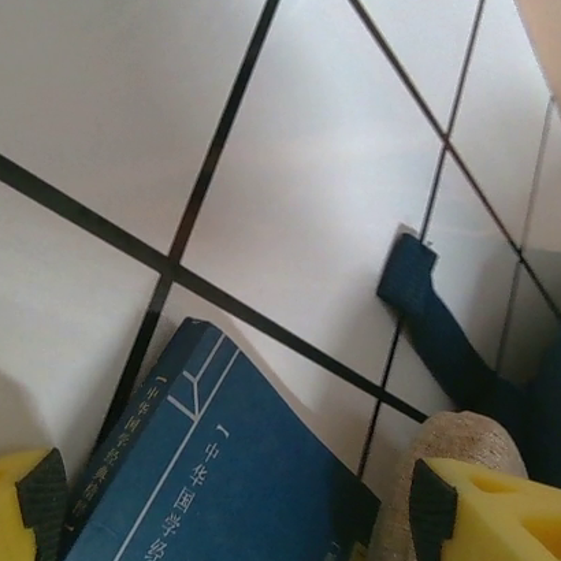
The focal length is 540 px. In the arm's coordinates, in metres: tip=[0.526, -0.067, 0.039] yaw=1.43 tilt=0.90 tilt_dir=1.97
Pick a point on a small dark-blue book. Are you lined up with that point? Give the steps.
Small dark-blue book: at (216, 505)
Where the gripper would land if lowered vertically: (182, 461)
Offset right in the image ≈ 0.009 m
Offset up in the image ≈ -0.012 m
Image right, in the arm's axes = (cos(yaw), sin(yaw)) = (cos(1.43), sin(1.43)) = (0.140, 0.990)
Image up, in the arm's axes = (-sin(yaw), cos(yaw)) = (-0.990, 0.140)
Move = offset right × image right + offset up × image up = 0.009 × (0.140, 0.990) + (-0.012) × (-0.990, 0.140) = (0.013, 0.007) m
Goal = tip + move = (0.526, -0.067) + (0.013, 0.007) = (0.539, -0.060) m
Distance to move = √(0.013² + 0.007²) = 0.015 m
Lined up (within 0.02 m)? 0.015 < 0.02, so yes
